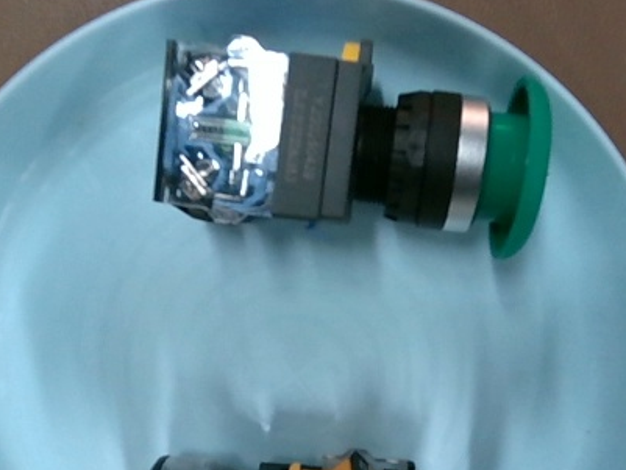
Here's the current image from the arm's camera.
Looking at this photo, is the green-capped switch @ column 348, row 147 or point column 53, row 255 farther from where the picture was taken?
point column 53, row 255

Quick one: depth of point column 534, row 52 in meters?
about 0.151 m

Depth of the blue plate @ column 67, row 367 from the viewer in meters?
about 0.160 m

